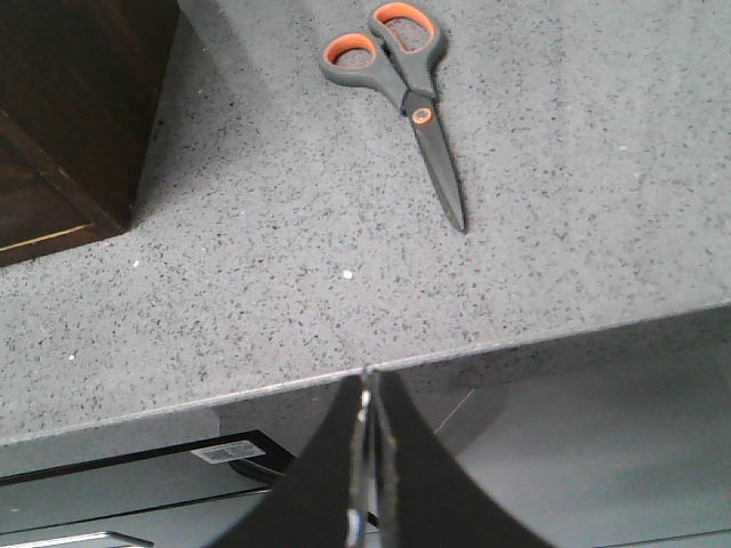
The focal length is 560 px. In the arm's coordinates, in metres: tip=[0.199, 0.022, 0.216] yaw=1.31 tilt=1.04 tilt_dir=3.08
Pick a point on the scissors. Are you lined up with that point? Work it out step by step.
Scissors: pixel (400, 74)
Going straight down, the gripper lands at: (470, 525)
Gap right in the picture ~ -0.007 m
Gap up in the picture ~ 0.253 m
Picture right, in the arm's axes = (cos(yaw), sin(yaw)) = (cos(1.31), sin(1.31)) = (0.258, 0.966)
Picture up, in the arm's axes = (-sin(yaw), cos(yaw)) = (-0.966, 0.258)
Move = gap right * picture right + gap up * picture up = -0.007 * (0.258, 0.966) + 0.253 * (-0.966, 0.258) = (-0.246, 0.059) m
Goal = tip + move = (0.199, 0.022) + (-0.246, 0.059) = (-0.047, 0.081) m
Distance to move = sqrt((-0.246)**2 + 0.059**2) = 0.253 m
Lined up (within 0.02 m)? 0.253 >= 0.02, so no
